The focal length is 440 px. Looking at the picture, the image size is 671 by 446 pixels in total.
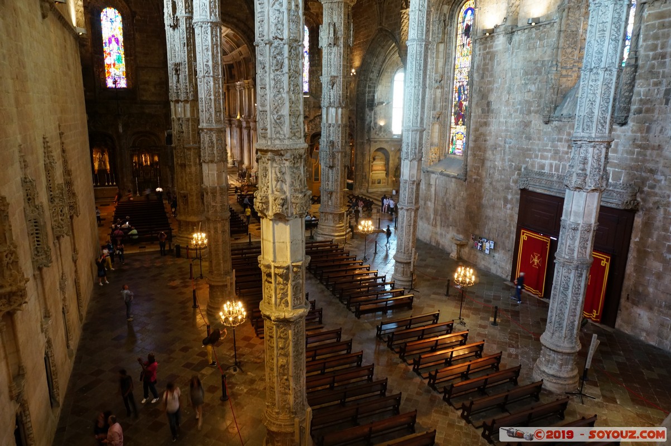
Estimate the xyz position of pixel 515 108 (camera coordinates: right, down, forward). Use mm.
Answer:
(7026, -4455, 17141)

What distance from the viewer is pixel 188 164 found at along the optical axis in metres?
20.2

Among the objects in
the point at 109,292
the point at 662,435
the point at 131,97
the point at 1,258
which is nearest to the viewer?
the point at 662,435

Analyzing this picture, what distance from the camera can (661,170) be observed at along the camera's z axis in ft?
40.9

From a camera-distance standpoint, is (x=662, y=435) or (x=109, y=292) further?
(x=109, y=292)

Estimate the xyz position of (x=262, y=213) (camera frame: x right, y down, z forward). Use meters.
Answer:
(-1.16, -0.15, 7.00)

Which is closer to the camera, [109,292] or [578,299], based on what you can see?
[578,299]

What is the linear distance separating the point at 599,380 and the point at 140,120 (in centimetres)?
3012

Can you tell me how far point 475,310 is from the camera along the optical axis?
50.2 feet

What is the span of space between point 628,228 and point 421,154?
6844mm

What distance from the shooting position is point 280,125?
6.79 m

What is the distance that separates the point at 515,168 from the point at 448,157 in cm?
492

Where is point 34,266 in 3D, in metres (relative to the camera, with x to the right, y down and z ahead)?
(-5.90, 0.86, 8.59)

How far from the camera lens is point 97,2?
28.2 m

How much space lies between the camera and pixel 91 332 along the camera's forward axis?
13.4 metres

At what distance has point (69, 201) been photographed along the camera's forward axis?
13.3 m

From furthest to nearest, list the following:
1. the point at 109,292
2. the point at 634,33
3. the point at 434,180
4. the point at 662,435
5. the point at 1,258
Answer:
the point at 434,180 → the point at 109,292 → the point at 634,33 → the point at 1,258 → the point at 662,435

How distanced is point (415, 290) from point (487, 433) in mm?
7774

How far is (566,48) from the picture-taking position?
15141 mm

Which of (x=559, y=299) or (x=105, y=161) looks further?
(x=105, y=161)

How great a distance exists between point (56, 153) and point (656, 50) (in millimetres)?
17059

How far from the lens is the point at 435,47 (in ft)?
69.3

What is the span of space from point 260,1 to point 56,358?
28.9 ft
